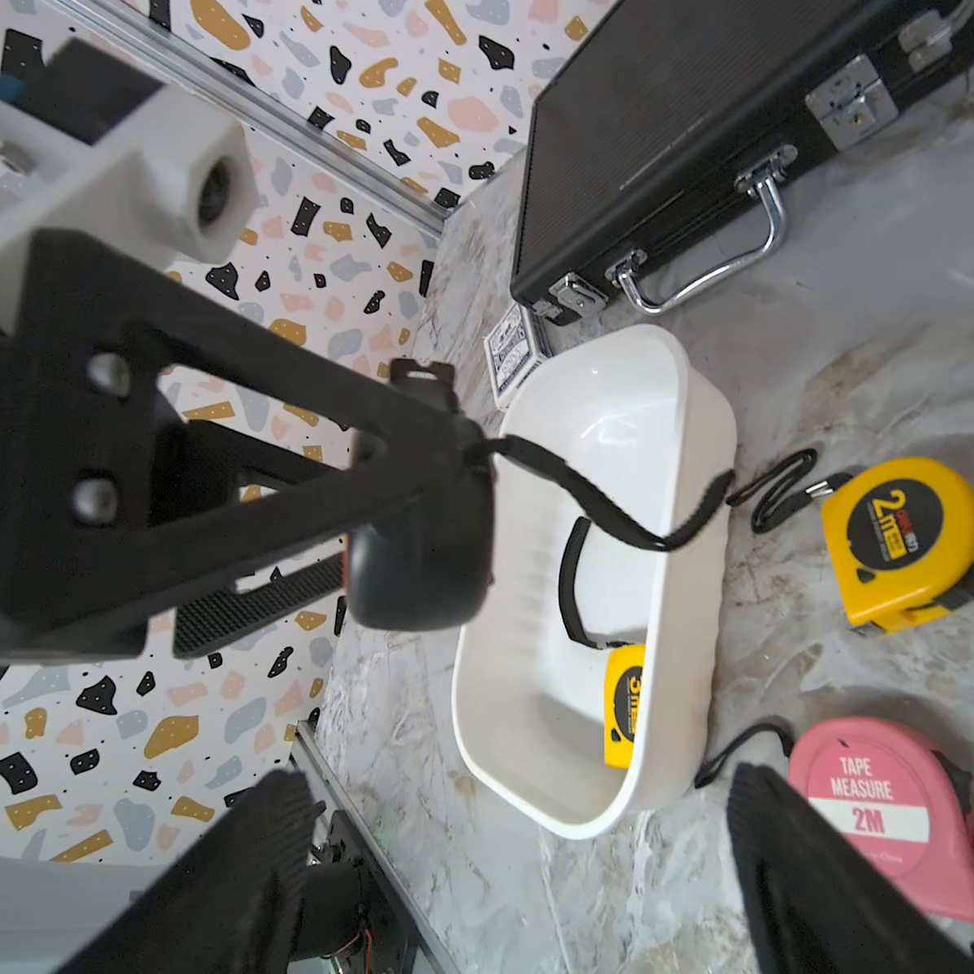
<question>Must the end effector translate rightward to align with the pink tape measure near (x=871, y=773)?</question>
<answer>yes</answer>
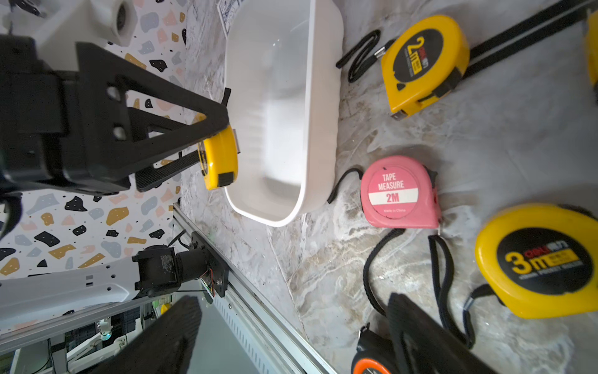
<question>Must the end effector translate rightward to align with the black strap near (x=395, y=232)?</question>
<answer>yes</answer>
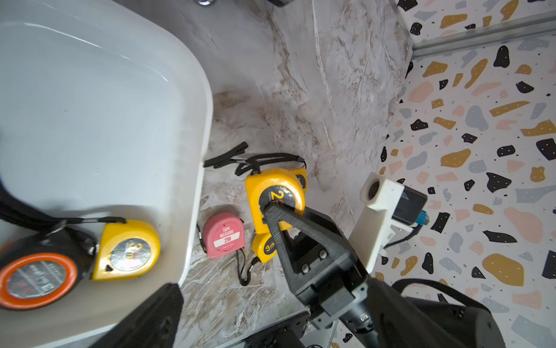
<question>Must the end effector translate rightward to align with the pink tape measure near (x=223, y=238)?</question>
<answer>no</answer>
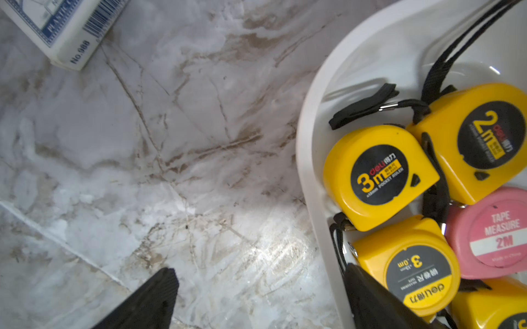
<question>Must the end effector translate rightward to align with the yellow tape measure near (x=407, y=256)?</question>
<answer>yes</answer>
